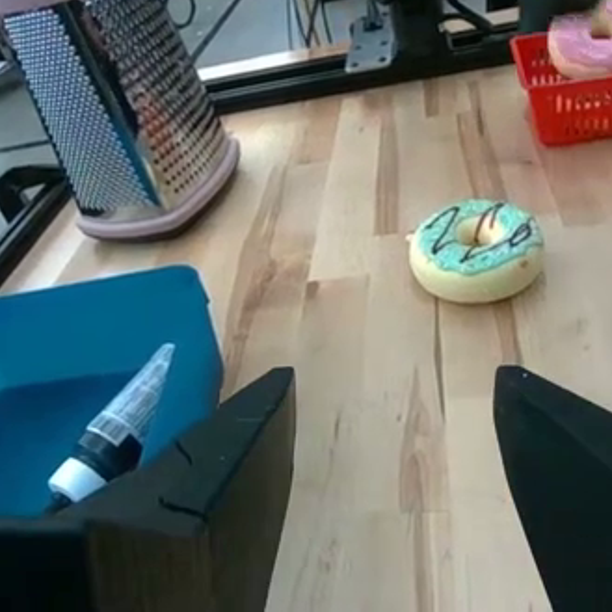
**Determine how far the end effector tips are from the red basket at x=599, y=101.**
0.421 m away.

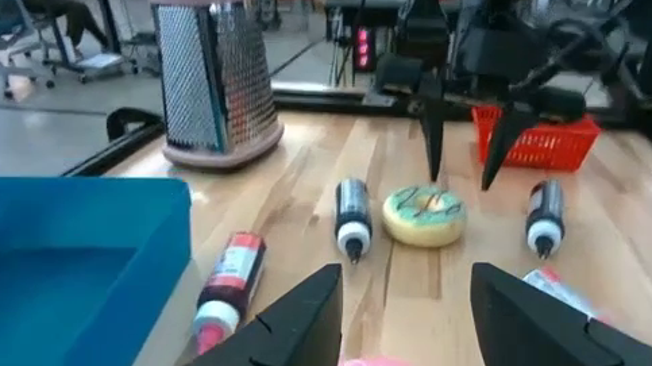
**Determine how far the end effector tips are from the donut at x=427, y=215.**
0.298 m away.

